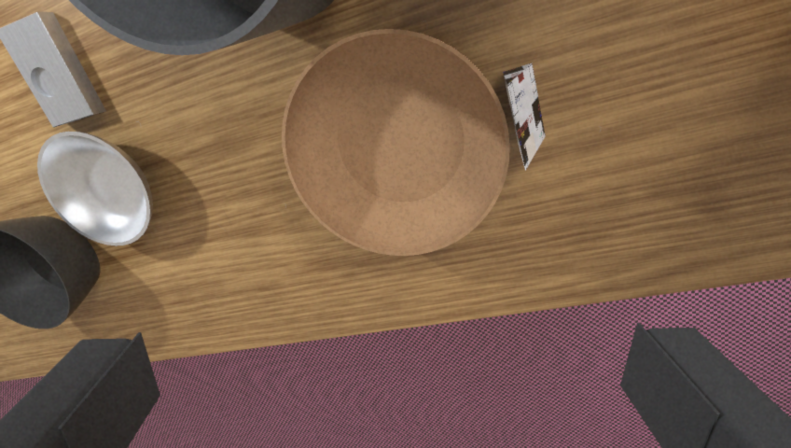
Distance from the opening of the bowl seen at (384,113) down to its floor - 0.030 m
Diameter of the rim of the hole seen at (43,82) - 0.021 m
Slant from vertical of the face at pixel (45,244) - 10°
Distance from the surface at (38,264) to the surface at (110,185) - 0.143 m
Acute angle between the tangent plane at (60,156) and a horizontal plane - 53°
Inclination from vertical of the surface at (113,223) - 46°
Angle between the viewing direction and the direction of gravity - 28°
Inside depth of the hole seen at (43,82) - 0.003 m
